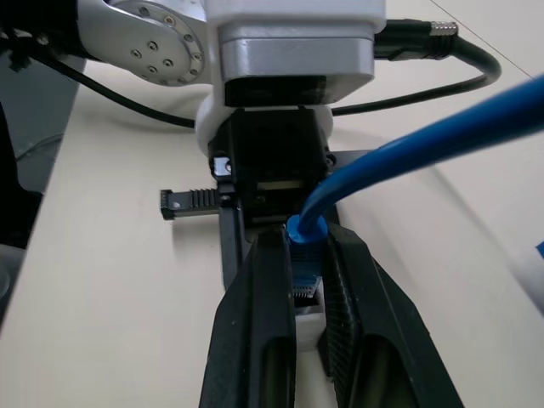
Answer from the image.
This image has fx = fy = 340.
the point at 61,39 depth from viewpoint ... 20.3 cm.
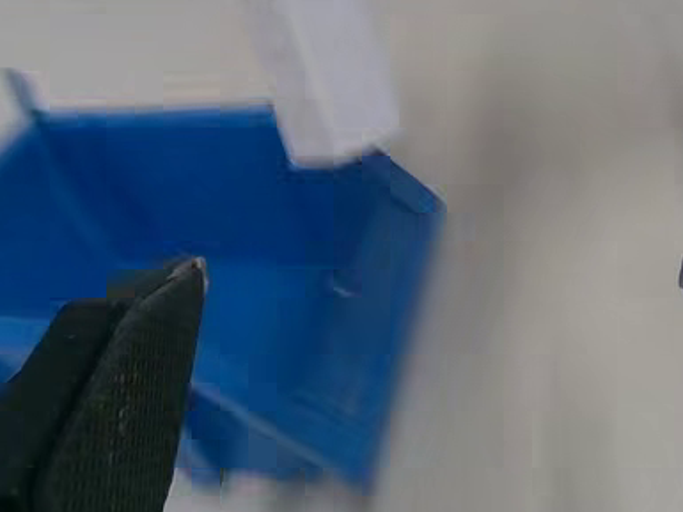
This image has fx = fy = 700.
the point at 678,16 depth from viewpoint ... 39.5 cm.
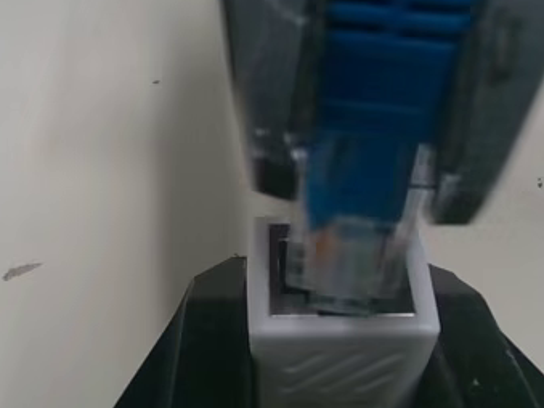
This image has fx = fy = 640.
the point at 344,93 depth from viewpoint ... 5.7 cm.
